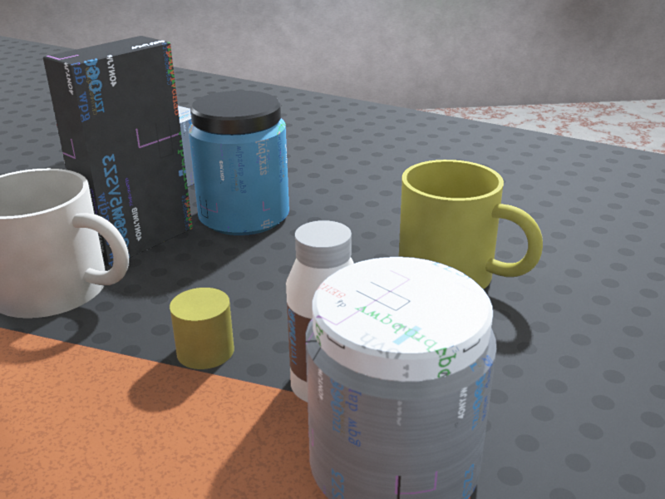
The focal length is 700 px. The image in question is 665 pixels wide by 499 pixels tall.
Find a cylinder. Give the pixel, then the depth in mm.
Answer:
[202,328], 421 mm

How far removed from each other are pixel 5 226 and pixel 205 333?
5.96 inches

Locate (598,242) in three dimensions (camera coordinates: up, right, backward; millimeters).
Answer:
(6, 217, -573)

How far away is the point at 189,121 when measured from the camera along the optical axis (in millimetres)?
652

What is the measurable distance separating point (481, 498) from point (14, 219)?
1.077ft

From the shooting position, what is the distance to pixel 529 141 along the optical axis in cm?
77.4

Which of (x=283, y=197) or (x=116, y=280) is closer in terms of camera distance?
(x=116, y=280)

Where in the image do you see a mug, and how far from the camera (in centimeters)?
(460, 220), 47.4 centimeters

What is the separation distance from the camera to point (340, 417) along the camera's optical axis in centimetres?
30.6

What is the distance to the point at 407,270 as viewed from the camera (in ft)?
1.110

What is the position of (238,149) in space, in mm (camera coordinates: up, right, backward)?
(78, -73, -545)

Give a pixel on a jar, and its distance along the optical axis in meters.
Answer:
(239, 161), 0.550 meters

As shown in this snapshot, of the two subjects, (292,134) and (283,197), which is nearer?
(283,197)

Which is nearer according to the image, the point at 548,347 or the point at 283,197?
the point at 548,347

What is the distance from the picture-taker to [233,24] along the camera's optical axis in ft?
8.839

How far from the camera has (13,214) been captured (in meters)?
0.522

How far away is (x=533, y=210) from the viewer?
62.5 cm

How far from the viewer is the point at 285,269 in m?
0.539

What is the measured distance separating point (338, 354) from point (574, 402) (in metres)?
0.183

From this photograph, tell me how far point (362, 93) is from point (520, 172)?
2.251 m
